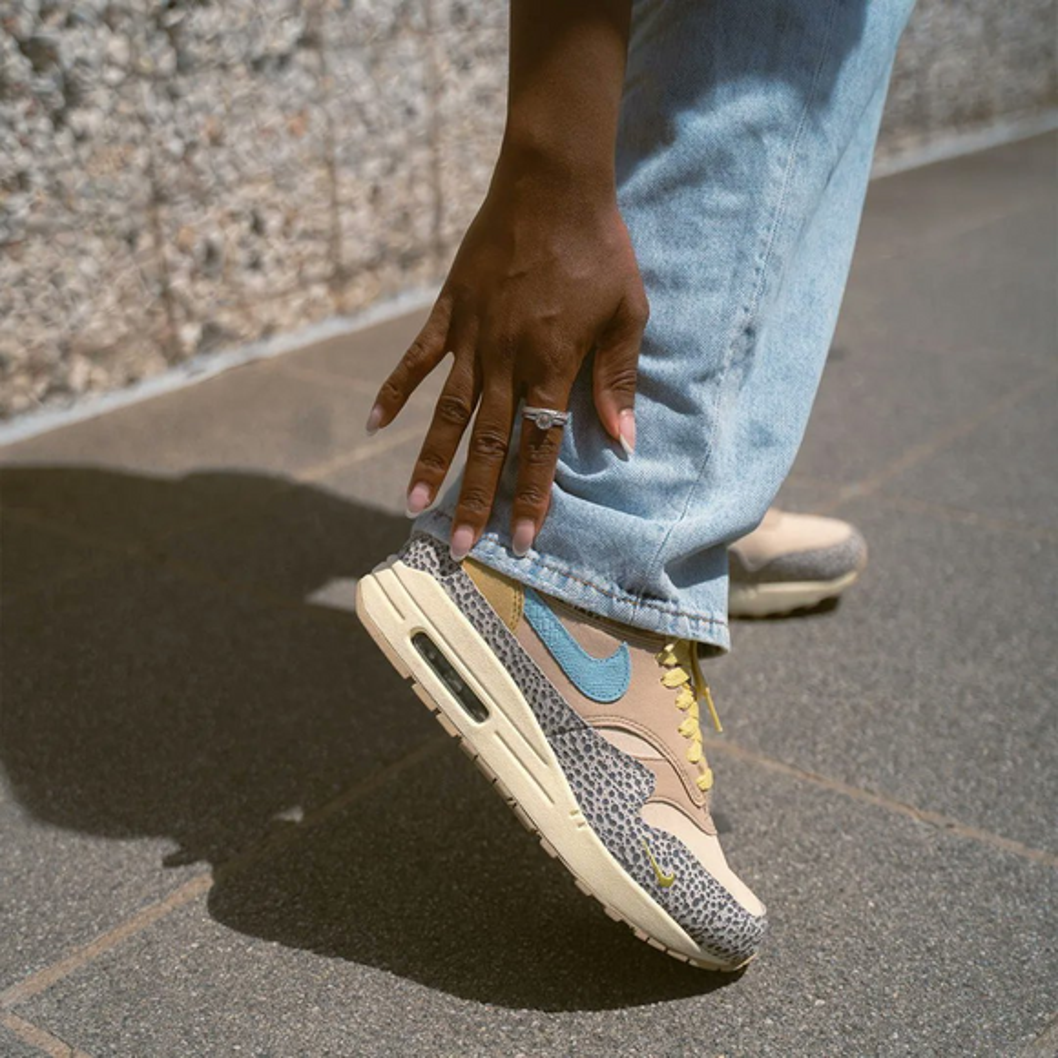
Q: Report the longest visible dimension of the rubber outsole at x=506, y=790. Answer in millimetres.
A: 262
Q: How long is the sneaker at x=575, y=741 at its longest point? Answer in millimetres.
A: 263
Q: Quick check: width of the sneaker at x=575, y=741? Answer in millimetres.
A: 117
